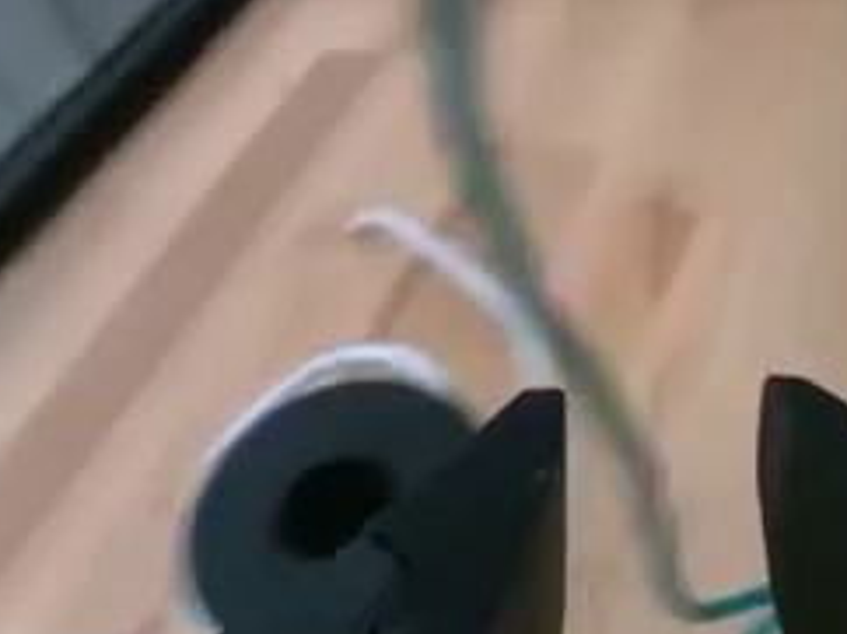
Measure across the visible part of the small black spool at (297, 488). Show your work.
True size ~ 5.9 cm
Opposite edges: (193, 576), (416, 389)
Apparent size = sqrt((416 - 193)**2 + (576 - 389)**2) = 291 px
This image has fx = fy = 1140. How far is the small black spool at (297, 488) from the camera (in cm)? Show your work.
Depth = focal length * true size / apparent size = 1140 * 5.9 / 291 = 23.1 cm
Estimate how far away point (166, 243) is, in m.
0.36
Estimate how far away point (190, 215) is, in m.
0.37
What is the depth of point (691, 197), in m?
0.33
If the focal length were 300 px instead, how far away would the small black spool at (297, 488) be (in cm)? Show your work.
Depth = focal length * true size / apparent size = 300 * 5.9 / 291 = 6.1 cm
